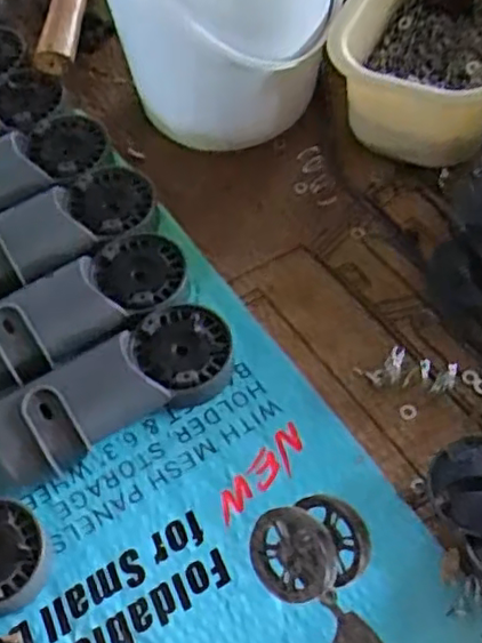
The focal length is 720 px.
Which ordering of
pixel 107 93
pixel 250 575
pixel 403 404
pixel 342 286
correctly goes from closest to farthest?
pixel 250 575, pixel 403 404, pixel 342 286, pixel 107 93

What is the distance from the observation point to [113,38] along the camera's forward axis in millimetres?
662

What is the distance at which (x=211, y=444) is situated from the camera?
1.463ft

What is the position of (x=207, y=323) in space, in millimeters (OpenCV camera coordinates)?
(-22, 2, 471)

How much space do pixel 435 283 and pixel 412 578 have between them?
0.659ft

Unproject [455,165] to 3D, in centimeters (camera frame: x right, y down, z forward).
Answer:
(15.5, -11.2, 54.8)

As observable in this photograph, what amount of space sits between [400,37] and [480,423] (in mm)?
311

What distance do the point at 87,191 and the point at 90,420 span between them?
193 millimetres

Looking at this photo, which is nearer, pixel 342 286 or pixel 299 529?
pixel 299 529

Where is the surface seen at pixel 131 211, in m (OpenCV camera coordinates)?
(-0.079, -0.077, 0.524)

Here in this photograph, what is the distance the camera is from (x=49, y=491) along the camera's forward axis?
1.413 feet

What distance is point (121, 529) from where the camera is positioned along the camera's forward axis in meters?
0.417

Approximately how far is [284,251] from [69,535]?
0.816 ft

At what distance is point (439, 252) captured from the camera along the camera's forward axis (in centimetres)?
50.4

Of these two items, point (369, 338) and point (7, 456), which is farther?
point (369, 338)

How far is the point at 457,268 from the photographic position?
494 millimetres

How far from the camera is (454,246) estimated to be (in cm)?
50.0

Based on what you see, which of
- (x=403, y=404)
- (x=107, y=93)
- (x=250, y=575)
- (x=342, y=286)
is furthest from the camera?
(x=107, y=93)

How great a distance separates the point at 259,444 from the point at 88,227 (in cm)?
19.9

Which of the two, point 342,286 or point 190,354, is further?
point 342,286

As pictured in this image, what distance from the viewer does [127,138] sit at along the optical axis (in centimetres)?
58.2

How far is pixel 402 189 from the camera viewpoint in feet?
1.794

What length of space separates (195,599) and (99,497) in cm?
8.7
